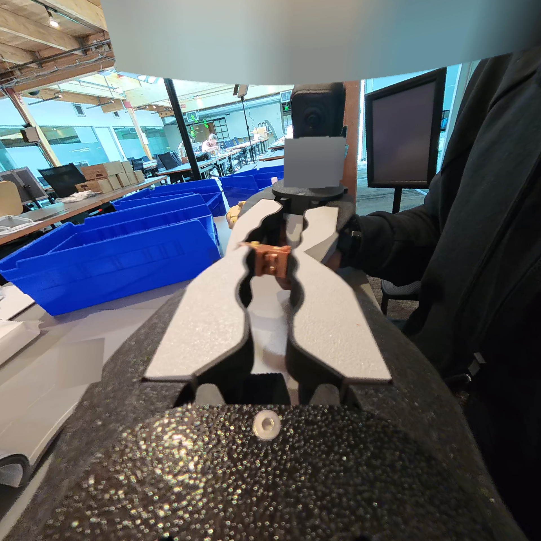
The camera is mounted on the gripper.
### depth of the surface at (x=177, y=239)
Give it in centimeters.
In camera coordinates, the surface at (x=177, y=239) has a depth of 34.8 centimeters.

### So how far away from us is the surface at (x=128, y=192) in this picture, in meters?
The surface at (x=128, y=192) is at a depth of 2.335 meters.

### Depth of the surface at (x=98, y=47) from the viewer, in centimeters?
The surface at (x=98, y=47) has a depth from the camera of 437.0 centimeters.

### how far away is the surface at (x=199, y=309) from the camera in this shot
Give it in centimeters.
Measured from the camera, the surface at (x=199, y=309) is 8.4 centimeters away.

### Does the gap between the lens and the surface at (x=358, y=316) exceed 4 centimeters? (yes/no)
Yes.

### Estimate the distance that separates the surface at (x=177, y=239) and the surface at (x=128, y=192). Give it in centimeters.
As the crow flies, the surface at (x=177, y=239) to the surface at (x=128, y=192) is 250.3 centimeters.

